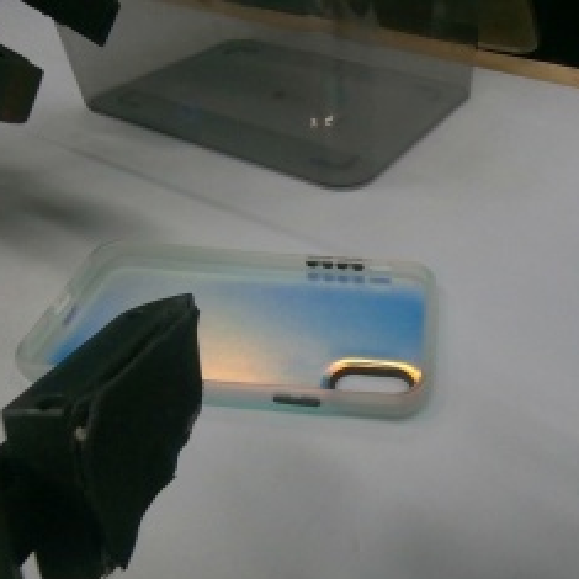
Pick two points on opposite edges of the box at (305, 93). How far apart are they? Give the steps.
True span ≈ 24.8 cm
Edges: (85, 93), (466, 93)
Apparent span = 466 - 85 = 381 px
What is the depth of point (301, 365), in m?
0.196
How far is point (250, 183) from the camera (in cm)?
28.9
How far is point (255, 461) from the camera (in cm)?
16.7
